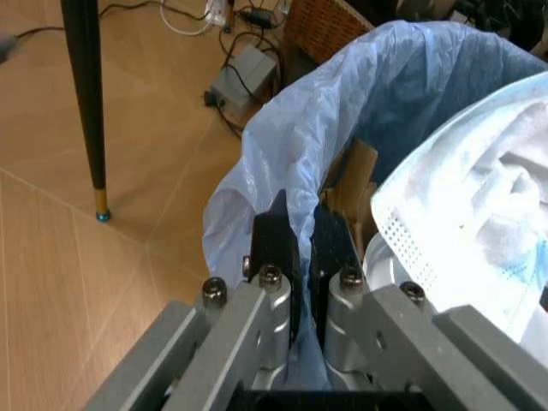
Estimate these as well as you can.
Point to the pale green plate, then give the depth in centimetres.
not visible
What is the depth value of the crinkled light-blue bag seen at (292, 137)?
12.5 cm
